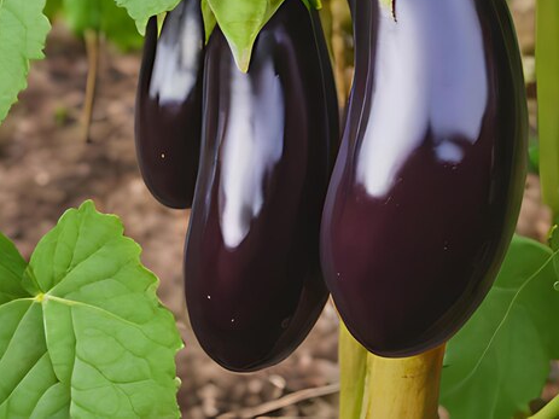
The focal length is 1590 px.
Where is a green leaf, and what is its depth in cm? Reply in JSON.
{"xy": [508, 339], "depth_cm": 81.2}
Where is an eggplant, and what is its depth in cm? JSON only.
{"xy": [426, 152], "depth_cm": 56.1}
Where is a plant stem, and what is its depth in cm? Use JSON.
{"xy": [554, 7], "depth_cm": 78.1}
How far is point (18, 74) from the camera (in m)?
0.616
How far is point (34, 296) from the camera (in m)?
0.708
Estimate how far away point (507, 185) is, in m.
0.574
